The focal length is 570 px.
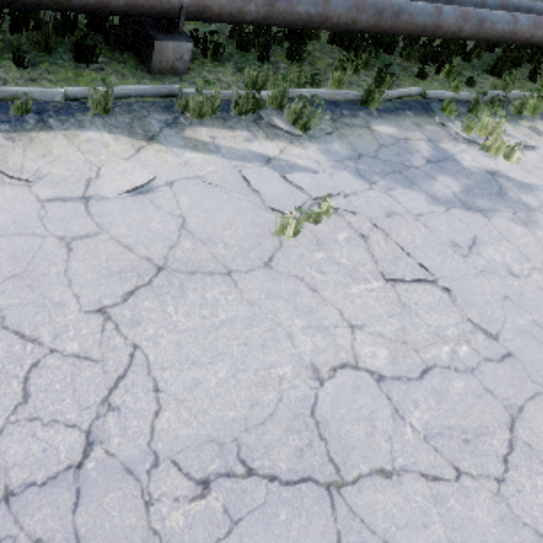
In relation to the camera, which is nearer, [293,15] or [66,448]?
[66,448]

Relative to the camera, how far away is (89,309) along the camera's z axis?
14.3 feet

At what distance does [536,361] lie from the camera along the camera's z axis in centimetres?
536

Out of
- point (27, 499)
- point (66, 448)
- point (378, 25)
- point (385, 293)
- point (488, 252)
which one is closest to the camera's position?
point (27, 499)

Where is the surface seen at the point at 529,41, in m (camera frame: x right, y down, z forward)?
(5.04, -4.54, 10.77)

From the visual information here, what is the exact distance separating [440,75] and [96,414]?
29.8 ft

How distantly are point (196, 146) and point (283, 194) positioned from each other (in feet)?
3.99

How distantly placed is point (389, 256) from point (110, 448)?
3.32 meters

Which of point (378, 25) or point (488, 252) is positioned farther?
point (378, 25)

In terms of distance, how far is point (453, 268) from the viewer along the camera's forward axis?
5979mm

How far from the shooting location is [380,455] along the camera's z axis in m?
4.20

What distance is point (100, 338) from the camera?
13.8ft

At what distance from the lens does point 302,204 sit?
6.11 m

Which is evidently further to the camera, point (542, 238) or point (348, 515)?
point (542, 238)

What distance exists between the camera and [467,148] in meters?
8.39

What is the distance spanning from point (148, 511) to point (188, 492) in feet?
0.87

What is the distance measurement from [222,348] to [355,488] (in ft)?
4.34

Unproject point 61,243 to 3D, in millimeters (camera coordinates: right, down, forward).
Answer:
(-1793, -260, 4769)

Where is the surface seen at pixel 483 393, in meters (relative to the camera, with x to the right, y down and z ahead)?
(1.71, 0.94, 4.89)

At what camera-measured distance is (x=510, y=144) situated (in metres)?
8.24

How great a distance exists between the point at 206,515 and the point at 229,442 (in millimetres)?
489

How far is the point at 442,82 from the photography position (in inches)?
405

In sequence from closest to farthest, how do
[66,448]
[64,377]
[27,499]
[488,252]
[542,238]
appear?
1. [27,499]
2. [66,448]
3. [64,377]
4. [488,252]
5. [542,238]
